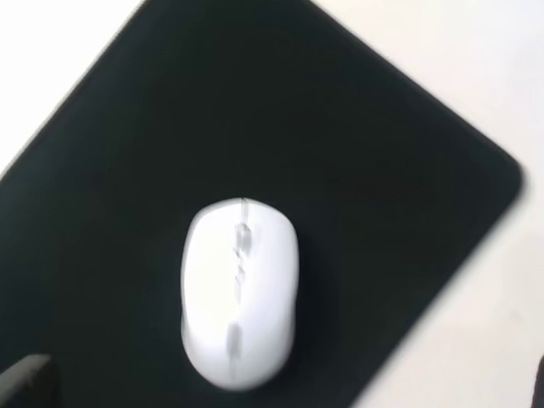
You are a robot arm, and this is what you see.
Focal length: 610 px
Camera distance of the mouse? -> The camera is 31.3 centimetres from the mouse.
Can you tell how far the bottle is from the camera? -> This photo doesn't show any bottle.
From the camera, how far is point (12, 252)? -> About 35.2 centimetres from the camera.
